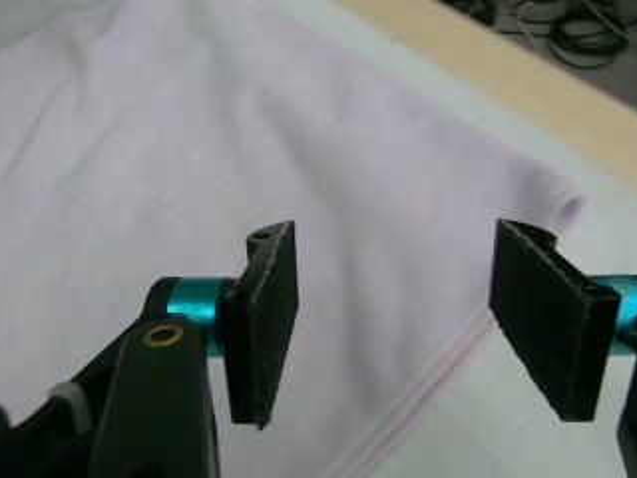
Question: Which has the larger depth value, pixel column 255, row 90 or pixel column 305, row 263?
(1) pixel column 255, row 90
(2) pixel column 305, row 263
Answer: (1) pixel column 255, row 90

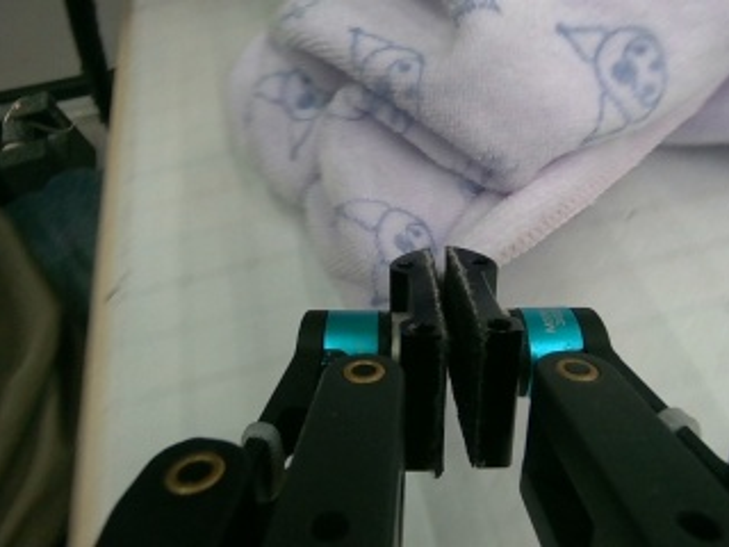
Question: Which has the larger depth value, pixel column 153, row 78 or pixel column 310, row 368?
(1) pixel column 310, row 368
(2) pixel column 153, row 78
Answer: (2) pixel column 153, row 78

